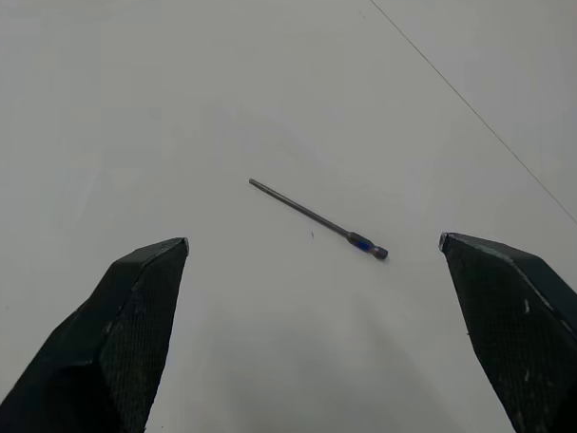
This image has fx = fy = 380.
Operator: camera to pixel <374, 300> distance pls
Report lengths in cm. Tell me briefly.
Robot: The camera sees pixel <374, 300> at a depth of 20.1 centimeters.
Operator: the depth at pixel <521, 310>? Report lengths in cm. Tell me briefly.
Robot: The camera is separated from pixel <521, 310> by 7.0 centimeters.
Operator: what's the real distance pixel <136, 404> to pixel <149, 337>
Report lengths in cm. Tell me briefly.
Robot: distance from pixel <136, 404> to pixel <149, 337> is roughly 1.2 centimeters
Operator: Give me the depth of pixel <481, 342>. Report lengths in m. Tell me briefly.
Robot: The camera sees pixel <481, 342> at a depth of 0.083 meters.
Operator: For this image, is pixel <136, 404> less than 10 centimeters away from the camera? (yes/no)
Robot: Yes
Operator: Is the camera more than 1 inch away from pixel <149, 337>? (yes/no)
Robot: Yes
